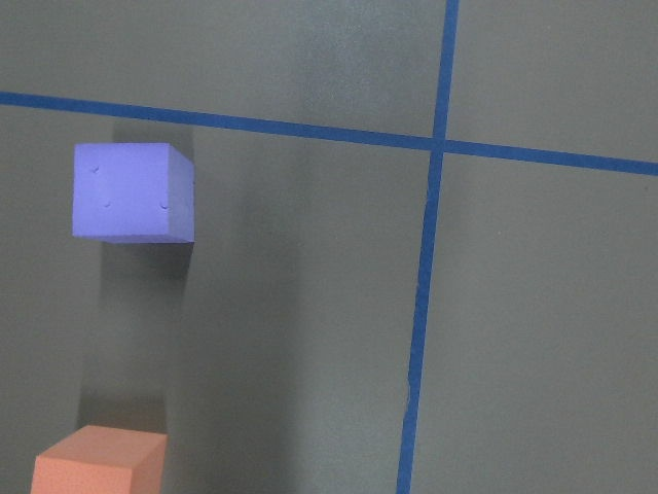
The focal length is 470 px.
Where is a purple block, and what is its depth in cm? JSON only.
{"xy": [134, 189], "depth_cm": 30.5}
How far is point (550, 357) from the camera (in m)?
0.362
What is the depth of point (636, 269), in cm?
36.6
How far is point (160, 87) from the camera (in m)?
0.371
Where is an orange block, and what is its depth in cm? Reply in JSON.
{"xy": [99, 460], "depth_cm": 29.7}
